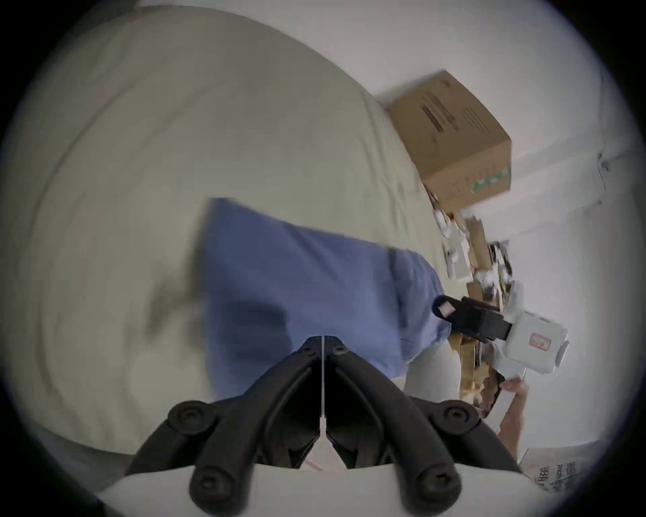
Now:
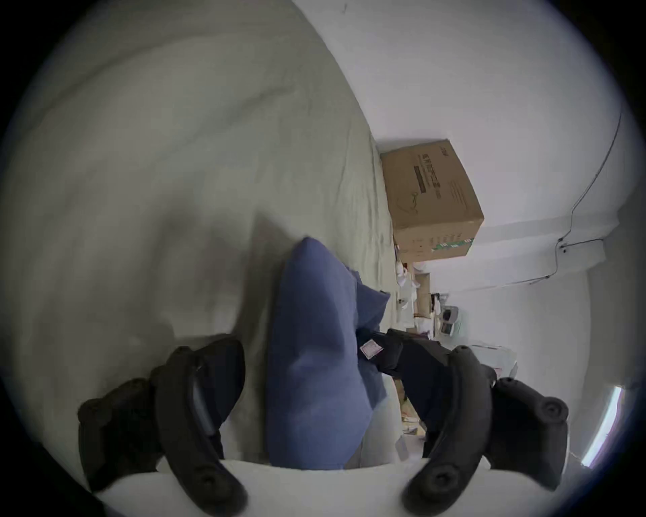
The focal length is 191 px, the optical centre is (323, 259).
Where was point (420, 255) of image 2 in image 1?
[462, 200]
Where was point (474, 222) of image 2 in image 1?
[502, 146]
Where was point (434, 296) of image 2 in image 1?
[493, 245]
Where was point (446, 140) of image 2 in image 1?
[443, 71]
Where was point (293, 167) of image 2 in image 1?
[233, 139]
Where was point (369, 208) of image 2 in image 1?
[368, 155]
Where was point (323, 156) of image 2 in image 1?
[277, 121]
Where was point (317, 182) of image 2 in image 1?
[268, 143]
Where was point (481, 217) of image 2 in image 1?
[507, 138]
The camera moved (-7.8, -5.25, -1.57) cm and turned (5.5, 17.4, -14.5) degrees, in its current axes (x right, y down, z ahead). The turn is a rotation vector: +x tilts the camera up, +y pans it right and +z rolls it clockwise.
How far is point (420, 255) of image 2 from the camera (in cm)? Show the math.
Match in image 1: (462, 200)
Lens distortion: too large to triangulate
Depth by eye ~ 115.7 cm
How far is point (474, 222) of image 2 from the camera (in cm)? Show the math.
Match in image 1: (502, 146)
Lens distortion: too large to triangulate
Depth by eye ~ 73.4 cm
